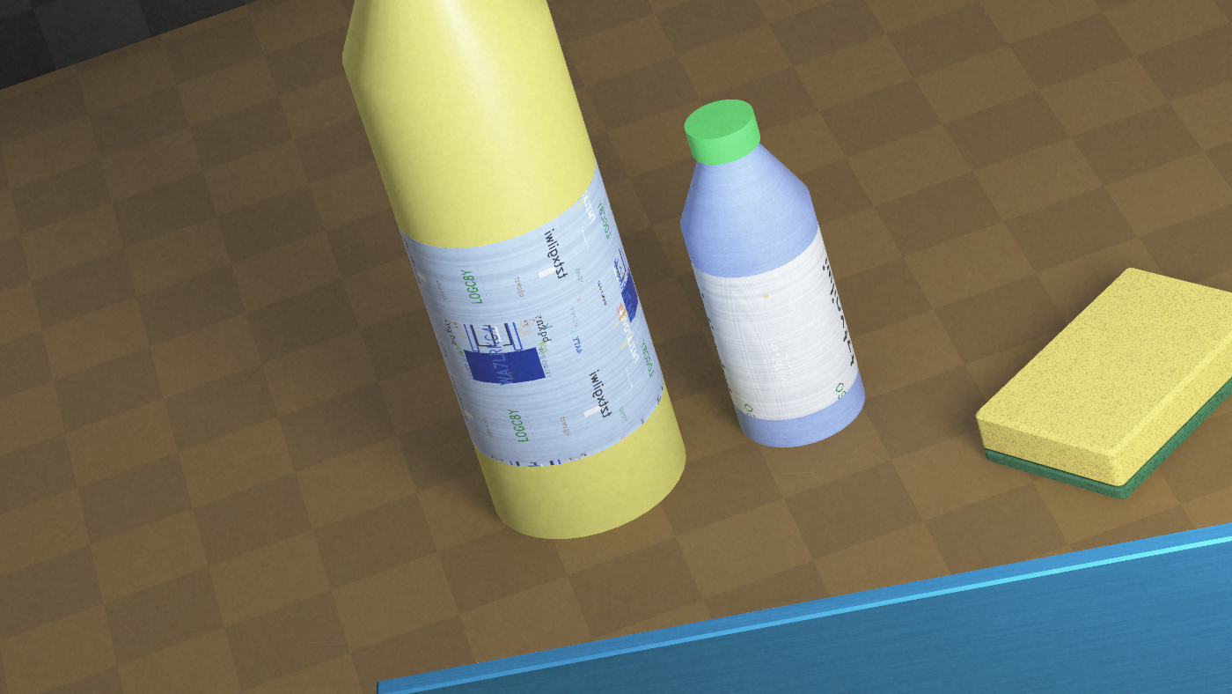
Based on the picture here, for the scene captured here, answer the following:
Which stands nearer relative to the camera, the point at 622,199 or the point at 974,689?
the point at 974,689

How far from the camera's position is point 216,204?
219.3 centimetres

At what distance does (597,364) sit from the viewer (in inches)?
72.31

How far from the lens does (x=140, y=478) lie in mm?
2005

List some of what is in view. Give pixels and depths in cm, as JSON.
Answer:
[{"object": "sponge", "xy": [1116, 386], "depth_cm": 182.3}]

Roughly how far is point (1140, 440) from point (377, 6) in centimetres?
36.2

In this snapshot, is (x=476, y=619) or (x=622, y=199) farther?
(x=622, y=199)

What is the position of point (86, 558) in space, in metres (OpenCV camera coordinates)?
(-0.239, 0.096, 1.963)

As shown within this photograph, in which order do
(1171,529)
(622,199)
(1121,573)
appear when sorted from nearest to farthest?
1. (1121,573)
2. (1171,529)
3. (622,199)

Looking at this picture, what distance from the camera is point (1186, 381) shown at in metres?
1.81

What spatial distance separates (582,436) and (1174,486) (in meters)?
0.25

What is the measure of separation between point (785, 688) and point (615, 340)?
1.365 feet

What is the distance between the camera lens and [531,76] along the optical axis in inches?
69.57

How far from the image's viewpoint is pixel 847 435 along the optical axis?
1889 millimetres

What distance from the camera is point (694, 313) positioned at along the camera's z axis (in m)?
2.00

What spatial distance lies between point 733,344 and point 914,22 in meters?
0.35

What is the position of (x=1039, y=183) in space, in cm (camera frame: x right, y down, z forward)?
(19.6, -7.6, 201.3)

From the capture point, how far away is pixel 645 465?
1.87m
